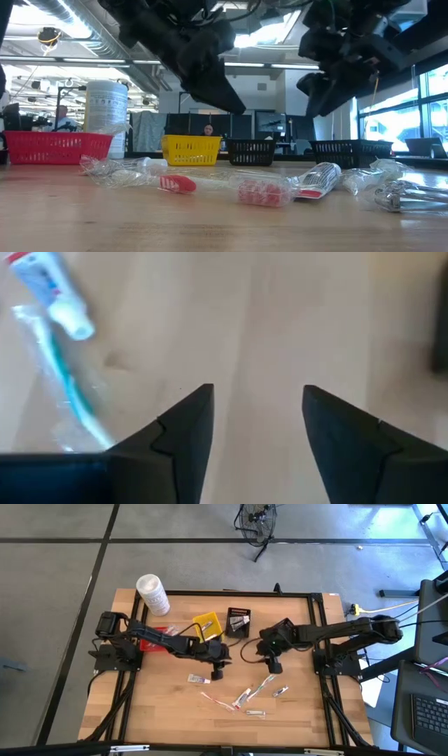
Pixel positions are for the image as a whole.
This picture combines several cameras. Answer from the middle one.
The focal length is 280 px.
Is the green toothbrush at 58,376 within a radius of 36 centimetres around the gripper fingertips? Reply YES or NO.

YES.

